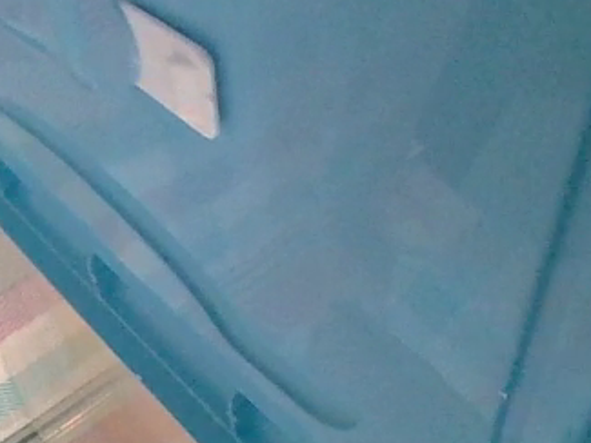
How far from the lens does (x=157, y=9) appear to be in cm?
12.8

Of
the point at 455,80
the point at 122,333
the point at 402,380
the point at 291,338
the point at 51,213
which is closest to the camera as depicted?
the point at 455,80

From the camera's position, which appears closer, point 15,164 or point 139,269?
point 139,269

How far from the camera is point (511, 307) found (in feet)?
0.319

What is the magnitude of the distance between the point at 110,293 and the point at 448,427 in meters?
0.154

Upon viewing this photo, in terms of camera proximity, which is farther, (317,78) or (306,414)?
(306,414)

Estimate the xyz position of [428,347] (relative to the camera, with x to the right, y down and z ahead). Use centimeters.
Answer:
(2.1, 2.0, 11.8)

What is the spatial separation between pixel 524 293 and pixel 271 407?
0.106 meters

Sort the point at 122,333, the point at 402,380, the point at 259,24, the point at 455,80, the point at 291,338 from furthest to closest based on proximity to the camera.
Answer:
the point at 122,333, the point at 291,338, the point at 402,380, the point at 259,24, the point at 455,80

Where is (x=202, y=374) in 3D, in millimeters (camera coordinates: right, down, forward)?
(-28, 47, 216)

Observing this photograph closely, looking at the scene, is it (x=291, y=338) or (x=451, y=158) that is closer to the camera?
(x=451, y=158)

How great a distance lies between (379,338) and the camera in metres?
0.128

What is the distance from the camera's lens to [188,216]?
16.5 cm

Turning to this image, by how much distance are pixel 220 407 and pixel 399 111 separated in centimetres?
14.3

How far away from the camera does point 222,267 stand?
165 mm

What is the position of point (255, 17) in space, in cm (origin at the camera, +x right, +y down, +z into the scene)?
(-0.6, -3.1, 10.7)

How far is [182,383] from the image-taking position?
8.78 inches

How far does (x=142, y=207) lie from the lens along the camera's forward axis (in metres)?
0.185

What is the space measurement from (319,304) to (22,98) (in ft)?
0.428

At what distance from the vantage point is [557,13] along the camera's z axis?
0.071m

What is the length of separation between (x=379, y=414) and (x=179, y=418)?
0.305ft

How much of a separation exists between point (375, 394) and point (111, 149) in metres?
0.091

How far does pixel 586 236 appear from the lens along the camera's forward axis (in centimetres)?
8.2
